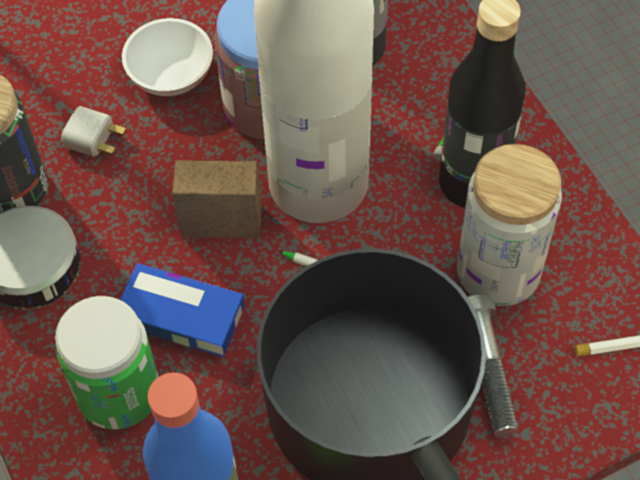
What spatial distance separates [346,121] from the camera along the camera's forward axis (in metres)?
1.045

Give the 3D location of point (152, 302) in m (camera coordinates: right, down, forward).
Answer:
(-0.137, 0.051, 1.105)

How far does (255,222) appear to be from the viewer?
1.135 metres

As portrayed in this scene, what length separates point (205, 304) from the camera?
110.3 cm

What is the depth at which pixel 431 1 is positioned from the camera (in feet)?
4.218

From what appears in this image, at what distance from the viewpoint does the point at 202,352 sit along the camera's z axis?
3.625 feet

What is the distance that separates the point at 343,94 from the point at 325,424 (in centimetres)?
26.2

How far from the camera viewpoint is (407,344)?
3.613 ft

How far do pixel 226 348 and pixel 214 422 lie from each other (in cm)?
20.0

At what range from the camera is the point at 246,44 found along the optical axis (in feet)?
3.660

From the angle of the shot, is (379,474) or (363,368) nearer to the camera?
(379,474)

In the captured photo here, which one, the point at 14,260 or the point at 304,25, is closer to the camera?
the point at 304,25

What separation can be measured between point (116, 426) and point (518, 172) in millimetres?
370

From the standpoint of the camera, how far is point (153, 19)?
128.0 cm

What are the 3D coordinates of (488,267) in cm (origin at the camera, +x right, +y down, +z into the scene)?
(13.3, 2.2, 106.7)

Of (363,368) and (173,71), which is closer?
(363,368)

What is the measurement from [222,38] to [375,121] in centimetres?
17.4
